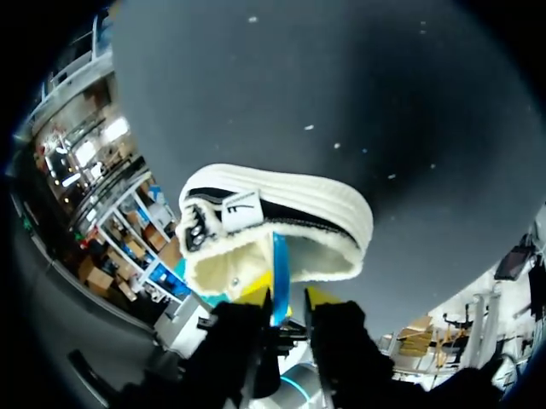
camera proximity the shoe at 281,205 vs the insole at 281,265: the insole
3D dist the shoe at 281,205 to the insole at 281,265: 0.045m
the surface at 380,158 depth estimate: 0.101m
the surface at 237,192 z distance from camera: 0.155m
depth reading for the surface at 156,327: 2.832m
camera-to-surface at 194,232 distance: 0.152m
